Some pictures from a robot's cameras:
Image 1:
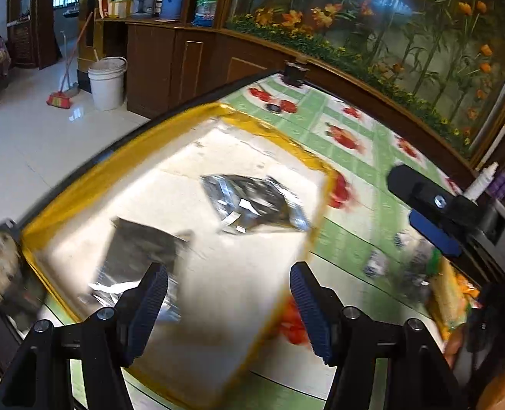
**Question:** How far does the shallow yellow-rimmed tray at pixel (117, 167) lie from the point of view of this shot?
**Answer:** 195 millimeters.

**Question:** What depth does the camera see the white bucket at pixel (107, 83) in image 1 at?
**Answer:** 1352 millimeters.

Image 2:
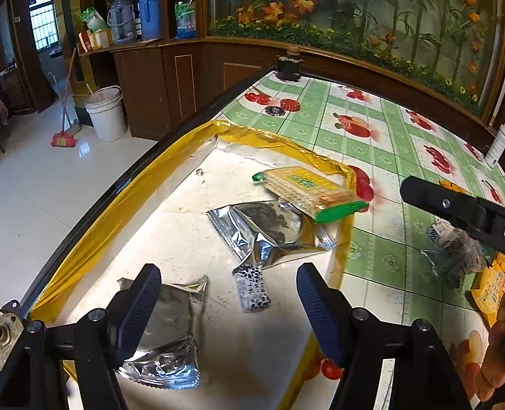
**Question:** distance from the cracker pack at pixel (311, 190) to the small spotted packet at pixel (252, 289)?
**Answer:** 95 millimeters.

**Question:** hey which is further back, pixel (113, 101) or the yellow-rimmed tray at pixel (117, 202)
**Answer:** Pixel (113, 101).

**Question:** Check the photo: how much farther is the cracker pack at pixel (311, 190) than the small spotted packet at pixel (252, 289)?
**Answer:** 27 millimeters.

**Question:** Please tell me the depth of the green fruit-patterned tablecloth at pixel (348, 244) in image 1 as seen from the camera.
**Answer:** 263 millimeters.

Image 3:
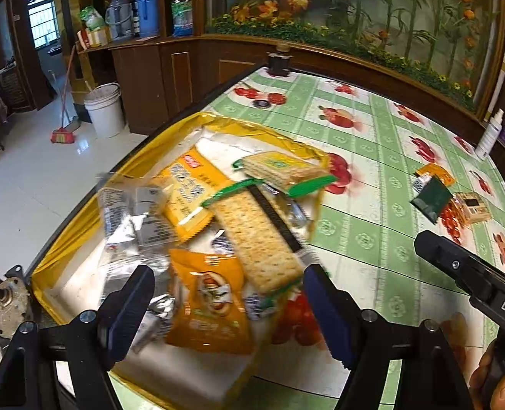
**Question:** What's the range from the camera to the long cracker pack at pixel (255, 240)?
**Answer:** 165 millimeters.

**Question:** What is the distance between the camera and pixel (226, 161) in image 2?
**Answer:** 291 millimeters.

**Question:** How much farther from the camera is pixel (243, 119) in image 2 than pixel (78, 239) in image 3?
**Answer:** 201 millimeters.

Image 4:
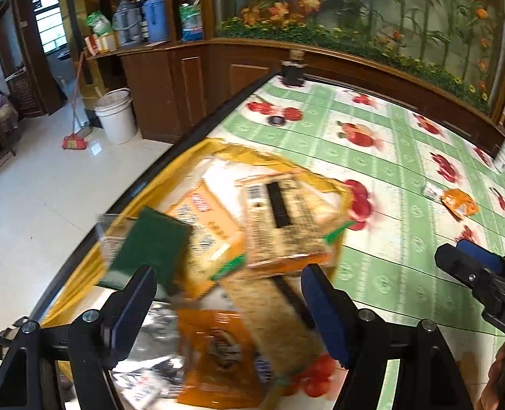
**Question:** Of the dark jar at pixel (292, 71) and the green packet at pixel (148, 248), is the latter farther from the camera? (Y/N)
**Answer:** N.

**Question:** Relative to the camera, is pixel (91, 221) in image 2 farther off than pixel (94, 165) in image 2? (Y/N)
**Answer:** N.

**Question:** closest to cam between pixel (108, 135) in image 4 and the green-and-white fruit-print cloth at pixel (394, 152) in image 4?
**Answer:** The green-and-white fruit-print cloth at pixel (394, 152) in image 4.

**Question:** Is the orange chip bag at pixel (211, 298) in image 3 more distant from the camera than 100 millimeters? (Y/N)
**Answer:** Y.

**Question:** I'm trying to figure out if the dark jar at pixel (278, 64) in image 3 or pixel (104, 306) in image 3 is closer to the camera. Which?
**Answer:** Pixel (104, 306) in image 3.

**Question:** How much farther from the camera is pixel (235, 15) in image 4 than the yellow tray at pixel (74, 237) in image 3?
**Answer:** 875 millimeters.

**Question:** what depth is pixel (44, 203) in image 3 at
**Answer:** 1129 millimeters.

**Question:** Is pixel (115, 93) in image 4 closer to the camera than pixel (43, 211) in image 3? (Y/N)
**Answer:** N.

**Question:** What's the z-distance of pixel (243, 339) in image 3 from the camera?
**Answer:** 147 millimeters.

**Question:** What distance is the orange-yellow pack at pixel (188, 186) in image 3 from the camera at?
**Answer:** 223 millimeters.

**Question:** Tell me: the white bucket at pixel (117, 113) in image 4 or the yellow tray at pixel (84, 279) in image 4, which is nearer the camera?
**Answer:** The yellow tray.

